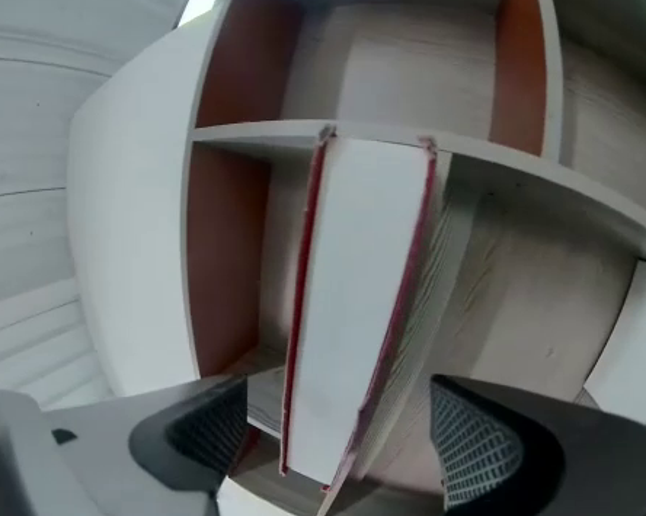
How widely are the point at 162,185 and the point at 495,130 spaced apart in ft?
1.851

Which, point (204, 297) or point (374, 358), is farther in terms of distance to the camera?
point (204, 297)

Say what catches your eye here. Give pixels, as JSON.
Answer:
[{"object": "book", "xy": [352, 285]}]

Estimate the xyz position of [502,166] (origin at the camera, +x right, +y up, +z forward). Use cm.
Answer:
(10.1, 5.5, 10.0)

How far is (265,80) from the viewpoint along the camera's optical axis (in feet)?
0.746

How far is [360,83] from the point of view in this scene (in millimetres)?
225

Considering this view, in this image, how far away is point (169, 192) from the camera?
15.52 inches

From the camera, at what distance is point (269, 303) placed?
33.3 centimetres

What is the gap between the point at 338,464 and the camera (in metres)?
0.135

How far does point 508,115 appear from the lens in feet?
0.558

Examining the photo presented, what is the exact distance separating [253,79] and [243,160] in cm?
9.6

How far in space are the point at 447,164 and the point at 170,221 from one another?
1.580 feet

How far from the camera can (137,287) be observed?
1.716 feet

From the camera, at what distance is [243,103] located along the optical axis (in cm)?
21.4

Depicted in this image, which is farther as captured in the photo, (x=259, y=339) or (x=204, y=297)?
(x=259, y=339)

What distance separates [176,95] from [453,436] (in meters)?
0.610

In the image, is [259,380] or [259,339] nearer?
[259,380]

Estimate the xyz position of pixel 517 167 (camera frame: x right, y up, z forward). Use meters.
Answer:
(0.106, 0.052, 0.093)
